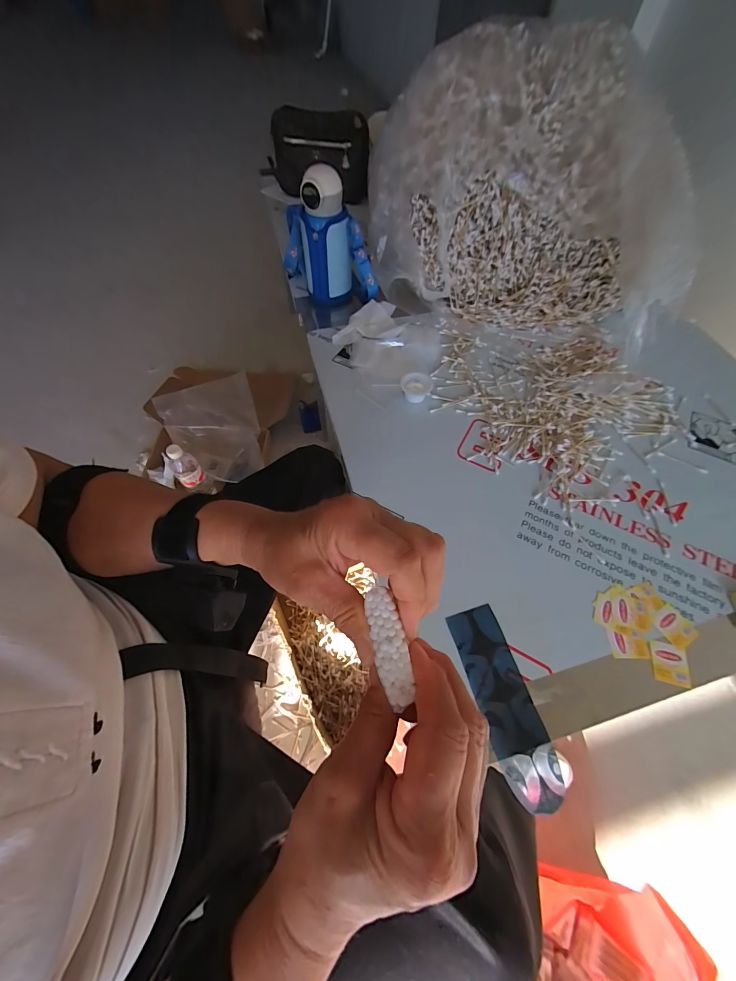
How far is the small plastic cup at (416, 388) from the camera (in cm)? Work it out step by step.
Endpoints: (400, 385), (433, 385)
Actual span ~ 5.7 cm
Span in the image = 433 - 400 = 33 px
Focal length ~ 340 px
Depth = focal length * actual span / span in the image = 340 * 5.7 / 33 = 58.7 cm
